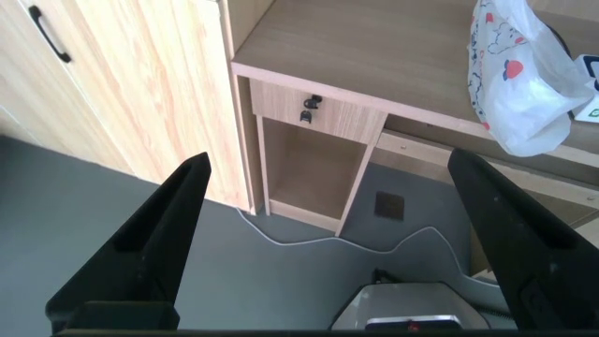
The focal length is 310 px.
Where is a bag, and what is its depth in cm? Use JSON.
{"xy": [519, 80], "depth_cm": 42.9}
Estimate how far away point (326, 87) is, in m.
0.561
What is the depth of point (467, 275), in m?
1.076
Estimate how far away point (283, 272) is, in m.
1.045
